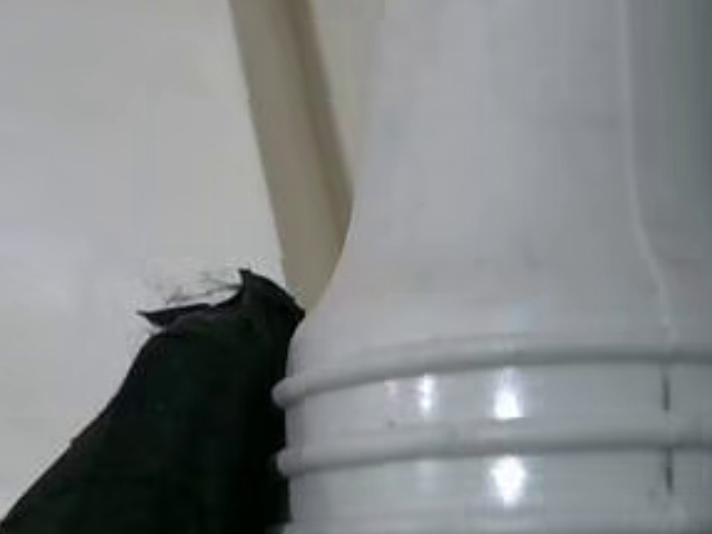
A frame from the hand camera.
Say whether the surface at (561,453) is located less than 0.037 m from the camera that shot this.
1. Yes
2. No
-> 2
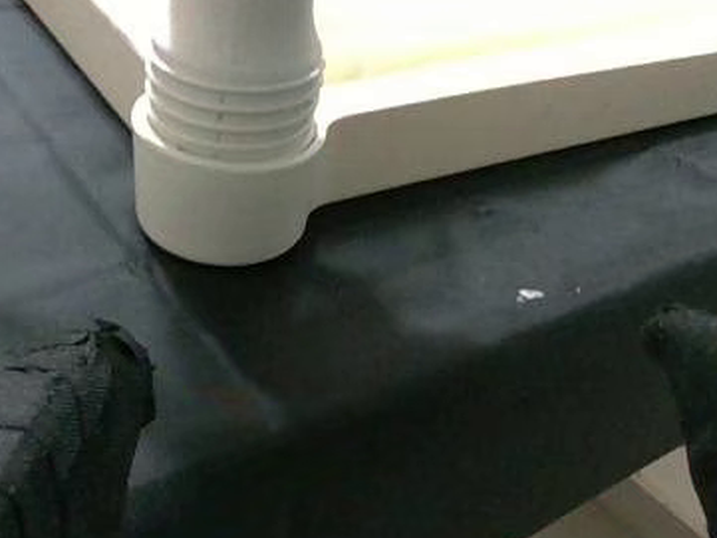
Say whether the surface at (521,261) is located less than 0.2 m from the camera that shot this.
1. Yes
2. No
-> 2
